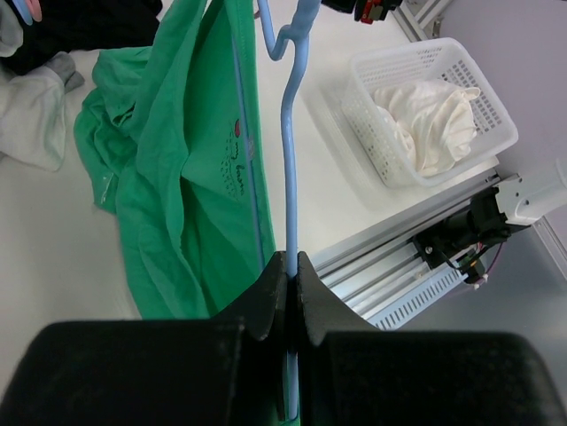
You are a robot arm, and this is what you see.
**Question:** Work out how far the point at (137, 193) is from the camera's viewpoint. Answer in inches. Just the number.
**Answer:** 16.8

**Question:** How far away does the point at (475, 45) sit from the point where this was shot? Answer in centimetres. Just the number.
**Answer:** 80.1

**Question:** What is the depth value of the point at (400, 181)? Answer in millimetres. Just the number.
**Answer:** 617

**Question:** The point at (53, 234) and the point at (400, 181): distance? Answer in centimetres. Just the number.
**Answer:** 53.3

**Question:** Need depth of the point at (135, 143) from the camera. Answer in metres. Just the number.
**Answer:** 0.457

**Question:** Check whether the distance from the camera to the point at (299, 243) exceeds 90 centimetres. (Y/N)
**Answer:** N

